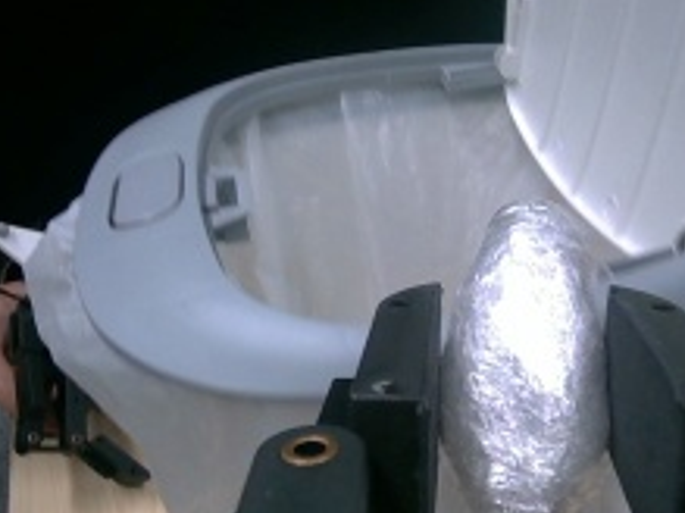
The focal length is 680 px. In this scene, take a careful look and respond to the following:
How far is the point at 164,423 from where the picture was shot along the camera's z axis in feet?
0.568

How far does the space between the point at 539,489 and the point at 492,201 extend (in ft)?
0.763

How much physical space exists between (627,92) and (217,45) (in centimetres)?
100.6

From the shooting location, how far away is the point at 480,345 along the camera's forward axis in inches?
3.71

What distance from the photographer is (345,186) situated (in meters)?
0.303

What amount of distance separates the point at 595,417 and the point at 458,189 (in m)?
0.225

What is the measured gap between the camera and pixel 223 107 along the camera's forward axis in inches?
10.56

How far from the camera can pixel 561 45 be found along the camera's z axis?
9.87 inches

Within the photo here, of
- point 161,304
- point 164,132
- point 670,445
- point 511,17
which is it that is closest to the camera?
point 670,445

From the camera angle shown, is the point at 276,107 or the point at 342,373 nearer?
the point at 342,373

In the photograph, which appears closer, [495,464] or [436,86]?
[495,464]

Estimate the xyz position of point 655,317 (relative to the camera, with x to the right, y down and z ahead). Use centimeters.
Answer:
(4.1, 0.8, 8.5)

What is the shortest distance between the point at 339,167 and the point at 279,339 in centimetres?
15.5

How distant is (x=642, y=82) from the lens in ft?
0.656

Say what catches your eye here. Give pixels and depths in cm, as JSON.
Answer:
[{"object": "foil ball", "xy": [530, 370], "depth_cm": 9.1}]

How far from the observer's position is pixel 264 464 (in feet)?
0.227

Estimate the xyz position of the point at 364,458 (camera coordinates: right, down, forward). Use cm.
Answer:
(0.2, 2.1, 6.9)

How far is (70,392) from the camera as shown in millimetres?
419
